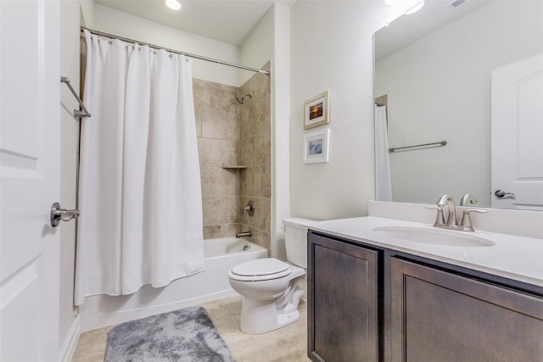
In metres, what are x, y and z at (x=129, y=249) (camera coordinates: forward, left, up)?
(1.73, 1.00, -0.48)

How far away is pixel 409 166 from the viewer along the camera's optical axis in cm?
139

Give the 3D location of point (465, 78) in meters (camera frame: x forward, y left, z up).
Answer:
(1.16, -0.91, 0.48)

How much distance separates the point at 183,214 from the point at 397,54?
73.1 inches

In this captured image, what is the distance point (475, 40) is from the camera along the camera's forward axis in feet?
3.66

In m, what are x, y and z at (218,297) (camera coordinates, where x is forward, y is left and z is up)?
(2.14, 0.46, -1.01)

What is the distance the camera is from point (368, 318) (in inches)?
36.4

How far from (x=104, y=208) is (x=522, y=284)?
6.95 ft

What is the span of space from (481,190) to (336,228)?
0.66 m

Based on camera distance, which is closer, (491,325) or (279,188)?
(491,325)

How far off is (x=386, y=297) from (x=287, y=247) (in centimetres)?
116

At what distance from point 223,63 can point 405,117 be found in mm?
1626

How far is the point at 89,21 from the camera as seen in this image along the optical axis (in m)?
2.03

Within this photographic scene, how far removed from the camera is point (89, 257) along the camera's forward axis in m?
1.69

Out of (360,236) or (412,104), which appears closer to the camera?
(360,236)

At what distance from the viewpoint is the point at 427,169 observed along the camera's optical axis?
1.30 meters

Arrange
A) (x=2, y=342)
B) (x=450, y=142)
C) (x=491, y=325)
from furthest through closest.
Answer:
(x=450, y=142)
(x=491, y=325)
(x=2, y=342)

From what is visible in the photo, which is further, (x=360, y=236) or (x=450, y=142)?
(x=450, y=142)

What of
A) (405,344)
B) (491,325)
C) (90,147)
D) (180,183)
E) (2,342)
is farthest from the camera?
(180,183)

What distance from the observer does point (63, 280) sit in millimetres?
1327

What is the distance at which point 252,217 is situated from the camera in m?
2.63

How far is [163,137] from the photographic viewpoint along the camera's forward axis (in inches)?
75.4

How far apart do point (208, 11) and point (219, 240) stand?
229 cm
